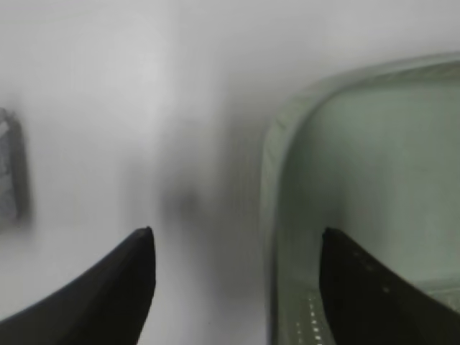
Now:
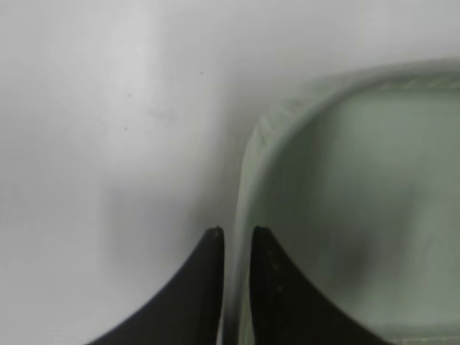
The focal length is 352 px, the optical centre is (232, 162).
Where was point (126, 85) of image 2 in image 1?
[154, 102]
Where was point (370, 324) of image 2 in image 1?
hidden
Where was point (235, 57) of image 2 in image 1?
[240, 71]
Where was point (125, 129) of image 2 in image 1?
[155, 137]
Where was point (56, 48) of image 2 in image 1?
[96, 77]
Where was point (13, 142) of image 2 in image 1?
[65, 157]
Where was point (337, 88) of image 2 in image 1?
[325, 88]
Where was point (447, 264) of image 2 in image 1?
[432, 225]
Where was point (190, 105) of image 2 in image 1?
[207, 113]
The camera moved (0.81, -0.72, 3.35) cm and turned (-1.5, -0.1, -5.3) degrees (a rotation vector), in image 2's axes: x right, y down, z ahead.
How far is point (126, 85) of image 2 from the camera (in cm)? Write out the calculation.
In image 1: (154, 102)
Lens distortion: small
Without the rotation = (154, 102) rotated by (1.5, 0.1, 5.3) degrees = (161, 86)
Disparity in x = 161 - 126 = 35 px
Pixels from centre = 161 - 232 = -71 px
Depth = (focal length * move right - pixels from centre * move ahead) / disparity = (352 * 0.81 - (-71) * 3.35) / 35 = (285.12 - (-237.85)) / 35 = 522.97 / 35 = 14.9 cm
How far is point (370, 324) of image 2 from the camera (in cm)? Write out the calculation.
In image 1: hidden, so can't triangulate
Depth by eye ~ 17.3 cm
